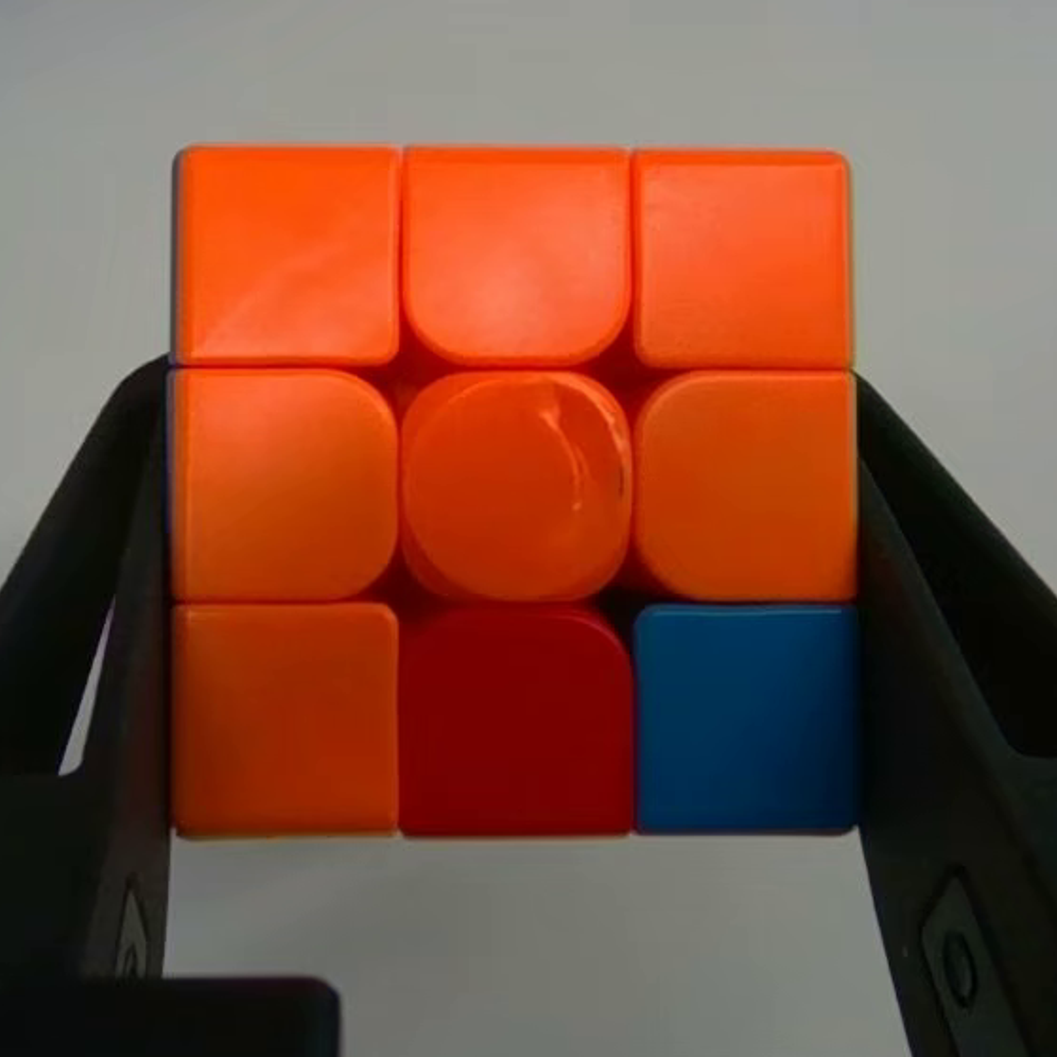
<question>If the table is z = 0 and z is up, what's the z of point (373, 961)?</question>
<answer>0 mm</answer>
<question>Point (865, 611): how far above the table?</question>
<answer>125 mm</answer>
